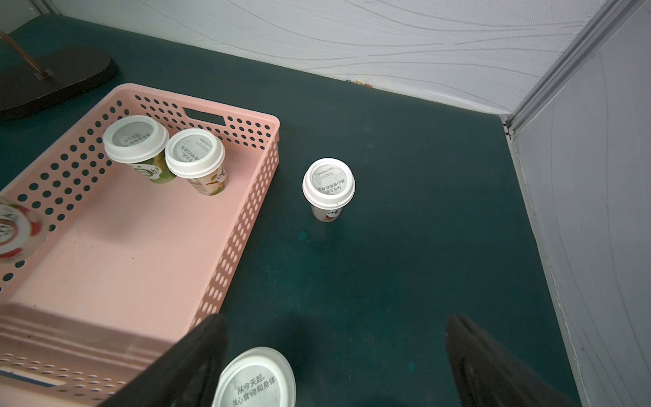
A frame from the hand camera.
**Check whether the distance from the camera to the spot at (372, 85) is below 1000 mm. Write 1 for yes and 0 for no.**
1

**For this image, determine the depth of the spot at (428, 323).**
I'd estimate 312 mm.

**What's the depth to the spot at (565, 366)?**
Maybe 305 mm.

**Say whether the spot at (207, 185) is located less than 140 mm from the camera that shot this. Write 1 for yes and 0 for no.**
0

**What's the distance from my viewpoint to the spot at (381, 286)?**
Its depth is about 330 mm.

**Tell me the distance from the viewpoint to the spot at (258, 142).**
Around 381 mm.

**Distance between the spot at (372, 85) and the spot at (428, 323) please**
roughly 492 mm

**what depth is the spot at (81, 261) at**
Its depth is about 300 mm.

